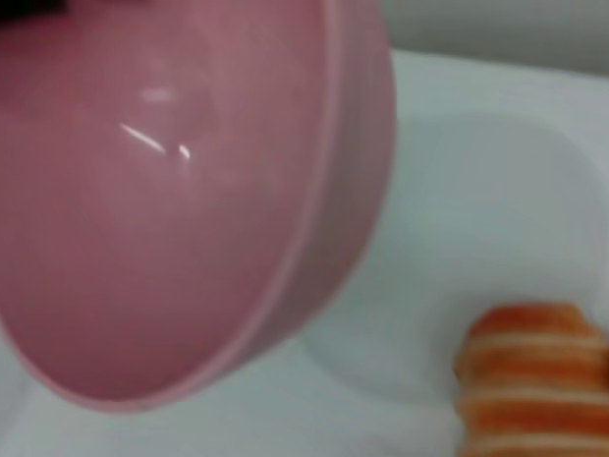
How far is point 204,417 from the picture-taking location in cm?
29.4

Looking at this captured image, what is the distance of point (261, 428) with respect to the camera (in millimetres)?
280

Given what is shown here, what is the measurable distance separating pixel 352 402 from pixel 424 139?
0.490 ft

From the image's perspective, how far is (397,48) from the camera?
0.39 meters

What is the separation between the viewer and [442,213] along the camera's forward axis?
0.30 m

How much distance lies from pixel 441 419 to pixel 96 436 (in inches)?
6.97

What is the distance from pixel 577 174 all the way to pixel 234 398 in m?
0.20

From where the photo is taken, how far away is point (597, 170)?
0.930 feet

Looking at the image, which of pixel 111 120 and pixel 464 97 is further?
pixel 464 97

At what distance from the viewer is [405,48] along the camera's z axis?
0.39m

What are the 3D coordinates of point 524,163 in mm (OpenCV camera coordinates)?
(110, -33, 300)

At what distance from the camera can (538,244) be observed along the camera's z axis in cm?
27.6

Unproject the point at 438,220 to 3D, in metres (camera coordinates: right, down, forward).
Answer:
(0.068, -0.004, 0.302)

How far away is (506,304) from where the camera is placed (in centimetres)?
26.8

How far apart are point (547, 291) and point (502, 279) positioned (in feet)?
0.07

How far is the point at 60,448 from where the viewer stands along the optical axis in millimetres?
315

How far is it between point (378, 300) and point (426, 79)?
0.14 m

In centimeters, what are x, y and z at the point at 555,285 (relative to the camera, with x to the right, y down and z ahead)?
(11.1, 2.5, 26.4)

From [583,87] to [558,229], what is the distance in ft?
0.28

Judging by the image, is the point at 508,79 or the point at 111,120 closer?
the point at 111,120
